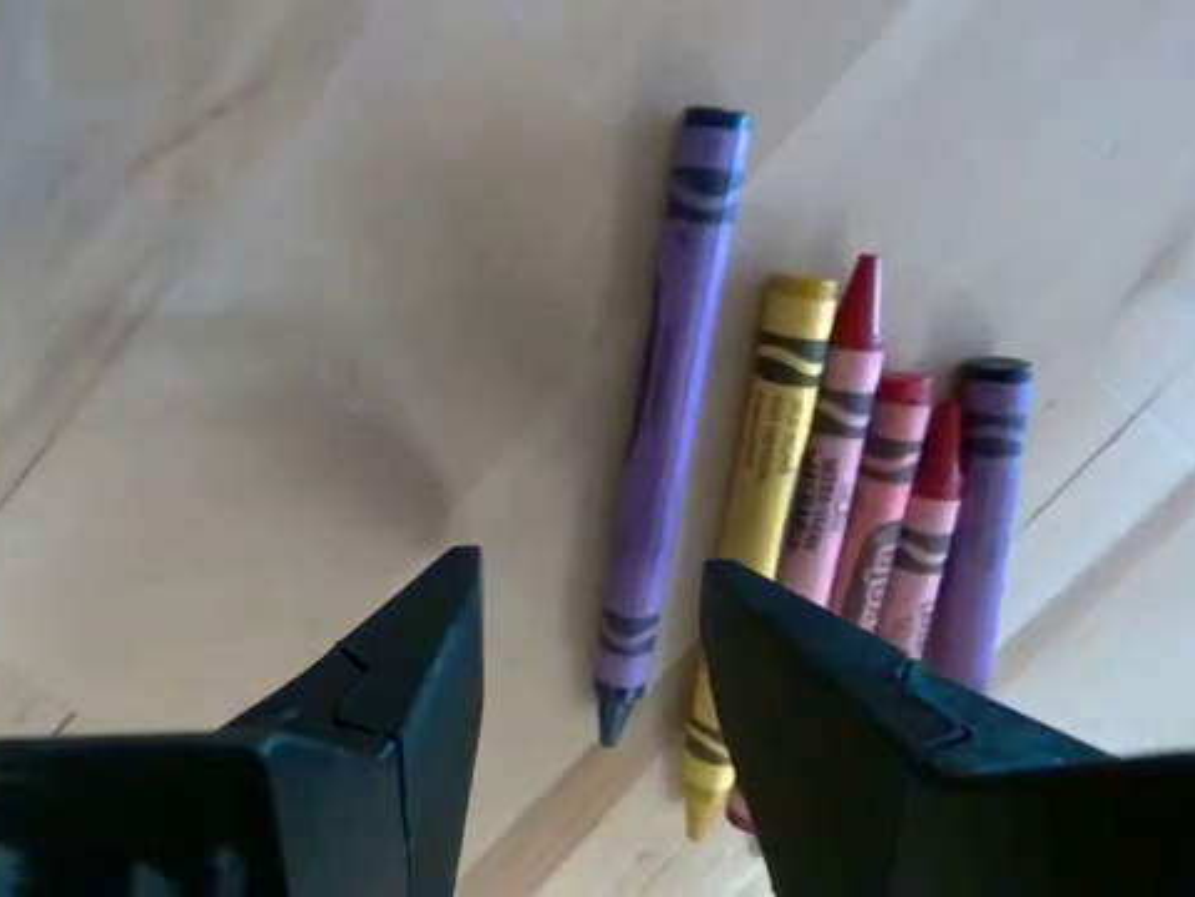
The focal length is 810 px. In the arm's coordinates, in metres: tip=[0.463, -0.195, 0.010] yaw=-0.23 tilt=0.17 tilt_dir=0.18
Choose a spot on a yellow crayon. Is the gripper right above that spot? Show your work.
Yellow crayon: pixel (802, 300)
Spot straight below the gripper: (600, 561)
Gap right in the picture ≈ 0.025 m
Gap up in the picture ≈ 0.037 m
Picture right, in the arm's axes = (cos(yaw), sin(yaw)) = (cos(-0.23), sin(-0.23)) = (0.974, -0.228)
Picture up, in the arm's axes = (-sin(yaw), cos(yaw)) = (0.228, 0.974)
Move = gap right × picture right + gap up × picture up = 0.025 × (0.974, -0.228) + 0.037 × (0.228, 0.974) = (0.033, 0.030) m
Goal = tip + move = (0.463, -0.195) + (0.033, 0.030) = (0.496, -0.165) m
Distance to move = √(0.033² + 0.030²) = 0.045 m
Lined up (within 0.02 m)? 0.045 ≥ 0.02, so no
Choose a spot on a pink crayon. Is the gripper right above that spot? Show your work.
Pink crayon: pixel (812, 539)
Spot straight below the gripper: (600, 561)
Gap right in the picture ≈ 0.030 m
Gap up in the picture ≈ 0.003 m
Picture right, in the arm's axes = (cos(yaw), sin(yaw)) = (cos(-0.23), sin(-0.23)) = (0.974, -0.228)
Picture up, in the arm's axes = (-sin(yaw), cos(yaw)) = (0.228, 0.974)
Move = gap right × picture right + gap up × picture up = 0.030 × (0.974, -0.228) + 0.003 × (0.228, 0.974) = (0.030, -0.004) m
Goal = tip + move = (0.463, -0.195) + (0.030, -0.004) = (0.493, -0.199) m
Distance to move = √(0.030² + (-0.004)²) = 0.030 m
Lined up (within 0.02 m)? 0.030 ≥ 0.02, so no
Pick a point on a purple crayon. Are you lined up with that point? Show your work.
Purple crayon: pixel (713, 138)
Spot straight below the gripper: (600, 561)
Gap right in the picture ≈ 0.011 m
Gap up in the picture ≈ 0.057 m
Picture right, in the arm's axes = (cos(yaw), sin(yaw)) = (cos(-0.23), sin(-0.23)) = (0.974, -0.228)
Picture up, in the arm's axes = (-sin(yaw), cos(yaw)) = (0.228, 0.974)
Move = gap right × picture right + gap up × picture up = 0.011 × (0.974, -0.228) + 0.057 × (0.228, 0.974) = (0.024, 0.053) m
Goal = tip + move = (0.463, -0.195) + (0.024, 0.053) = (0.487, -0.142) m
Distance to move = √(0.024² + 0.053²) = 0.058 m
Lined up (within 0.02 m)? 0.058 ≥ 0.02, so no
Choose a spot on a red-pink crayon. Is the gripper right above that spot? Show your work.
Red-pink crayon: pixel (902, 412)
Spot straight below the gripper: (600, 561)
Gap right in the picture ≈ 0.041 m
Gap up in the picture ≈ 0.021 m
Picture right, in the arm's axes = (cos(yaw), sin(yaw)) = (cos(-0.23), sin(-0.23)) = (0.974, -0.228)
Picture up, in the arm's axes = (-sin(yaw), cos(yaw)) = (0.228, 0.974)
Move = gap right × picture right + gap up × picture up = 0.041 × (0.974, -0.228) + 0.021 × (0.228, 0.974) = (0.045, 0.011) m
Goal = tip + move = (0.463, -0.195) + (0.045, 0.011) = (0.508, -0.184) m
Distance to move = √(0.045² + 0.011²) = 0.046 m
Lined up (within 0.02 m)? 0.046 ≥ 0.02, so no
